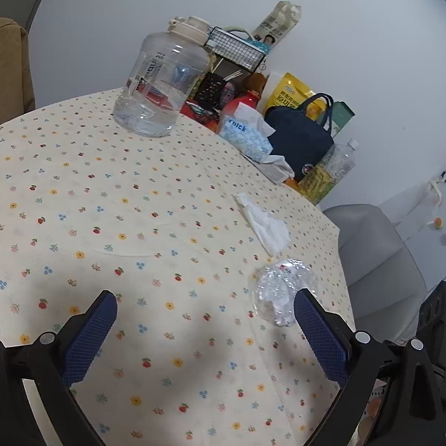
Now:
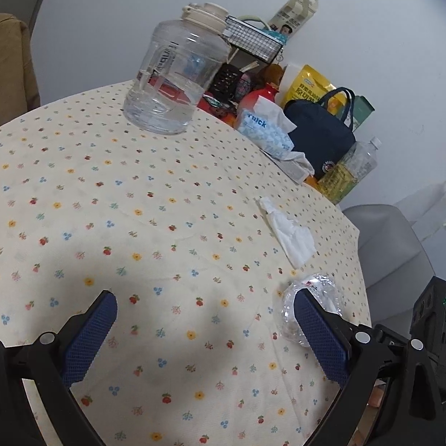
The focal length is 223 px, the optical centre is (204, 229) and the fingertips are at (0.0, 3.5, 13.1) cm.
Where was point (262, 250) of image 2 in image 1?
[238, 238]
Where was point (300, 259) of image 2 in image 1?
[275, 248]
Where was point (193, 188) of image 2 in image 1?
[174, 183]
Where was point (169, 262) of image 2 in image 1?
[150, 242]
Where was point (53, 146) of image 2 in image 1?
[50, 143]
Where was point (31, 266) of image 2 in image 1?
[29, 240]
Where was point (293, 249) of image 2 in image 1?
[268, 238]
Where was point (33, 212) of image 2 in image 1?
[32, 197]
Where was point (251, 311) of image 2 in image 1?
[227, 289]
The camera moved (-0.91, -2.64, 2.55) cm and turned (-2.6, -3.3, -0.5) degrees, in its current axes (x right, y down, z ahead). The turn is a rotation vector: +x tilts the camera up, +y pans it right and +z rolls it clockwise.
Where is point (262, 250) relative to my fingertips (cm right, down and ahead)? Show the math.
Match in image 1: (238, 238)
Lens distortion: small
Corrected for the turn = (238, 238) rotated by (2.6, 3.3, 0.5) degrees = (251, 228)
Disparity in y = 228 - 250 = -22 px
Pixels from centre = 228 - 229 = -1 px
Depth = (focal length · move down - pixels from centre · move ahead) / disparity = (223 · (-2.64) - (-1) · 2.55) / (-22) = (-588.72 - (-2.55)) / (-22) = -586.17 / (-22) = 26.6 cm
Right of the camera ≈ 7.1 cm
Down from the camera ≈ 2.5 cm
From the fingertips = (right, down, depth) - fingertips = (7.1, 2.5, 26.6) - (0.0, 3.5, 13.1) = (7.1, -1.0, 13.5) cm
Between the fingers? no
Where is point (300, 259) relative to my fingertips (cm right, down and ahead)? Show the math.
Match in image 1: (275, 248)
Lens distortion: too large to triangulate
Estimated depth ≈ 27.1 cm
Right of the camera ≈ 12.6 cm
Down from the camera ≈ 4.0 cm
From the fingertips = (right, down, depth) - fingertips = (12.6, 4.0, 27.1) - (0.0, 3.5, 13.1) = (12.6, 0.5, 14.0) cm
Between the fingers? no
